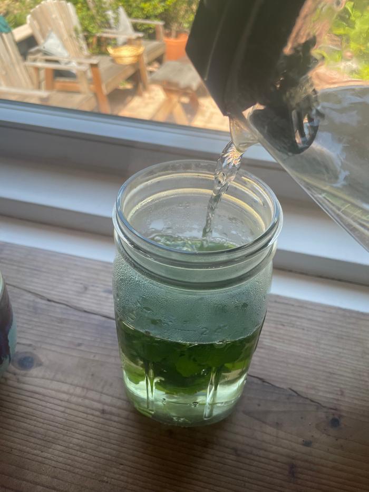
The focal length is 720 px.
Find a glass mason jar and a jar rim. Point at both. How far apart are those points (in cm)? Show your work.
Glass mason jar: pixel (191, 289), depth ≈ 36.6 cm
Jar rim: pixel (192, 256), depth ≈ 35.1 cm
Gap in the image plane ≈ 1.7 cm
Depth gap = 36.6 - 35.1 = 1.5 cm
Total distance = √(gap in the image plane² + depth gap²) = √(1.7² + 1.5²) = 2.3 cm
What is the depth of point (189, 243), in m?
0.434
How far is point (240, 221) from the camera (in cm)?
43.0
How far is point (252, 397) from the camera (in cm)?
44.6
